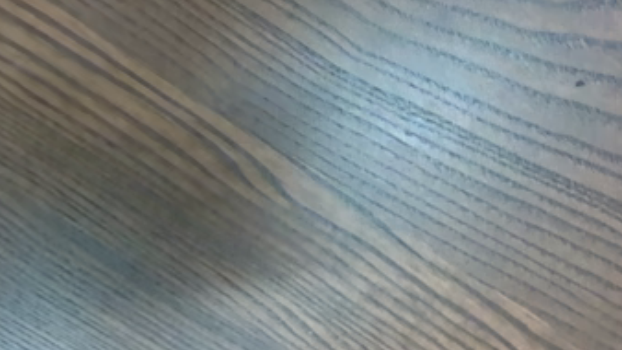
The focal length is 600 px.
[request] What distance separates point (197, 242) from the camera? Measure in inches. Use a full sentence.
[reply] Seen from the camera, point (197, 242) lies at a depth of 9.6 inches.
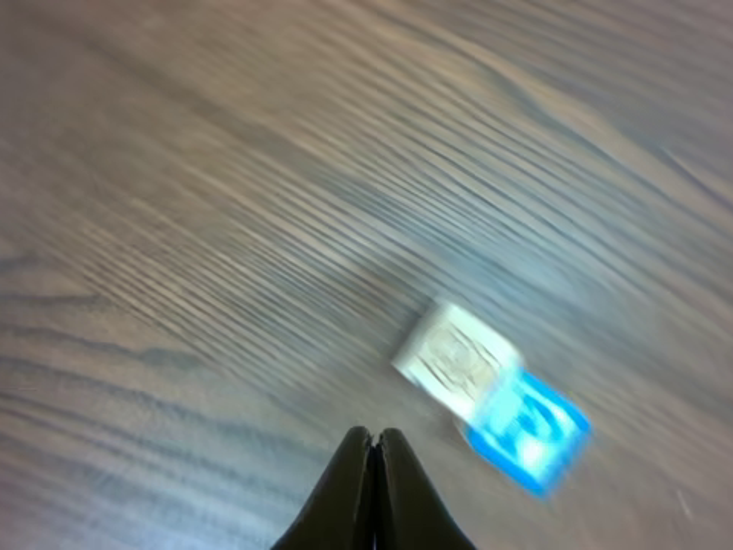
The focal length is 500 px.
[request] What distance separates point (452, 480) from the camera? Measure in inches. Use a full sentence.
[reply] Seen from the camera, point (452, 480) lies at a depth of 7.3 inches.
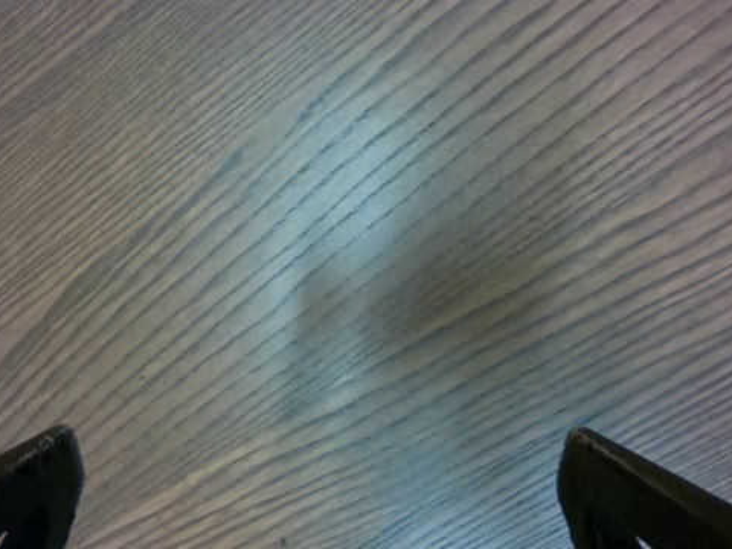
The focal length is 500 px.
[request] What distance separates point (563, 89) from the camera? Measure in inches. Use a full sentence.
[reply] Seen from the camera, point (563, 89) lies at a depth of 8.5 inches.
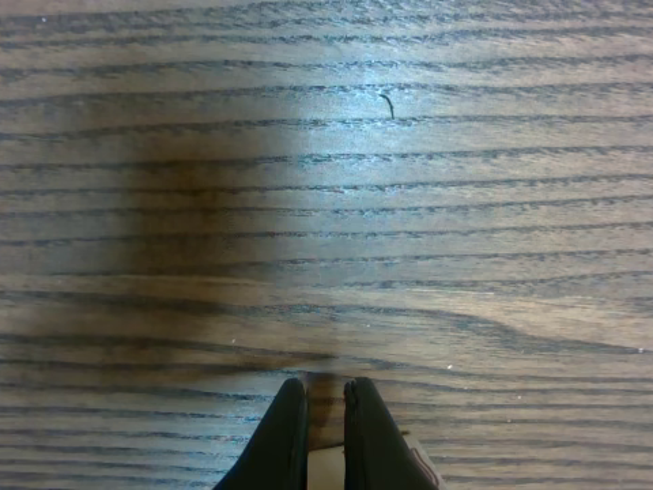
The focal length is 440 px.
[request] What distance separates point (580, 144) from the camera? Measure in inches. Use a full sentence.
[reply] Seen from the camera, point (580, 144) lies at a depth of 4.4 inches.
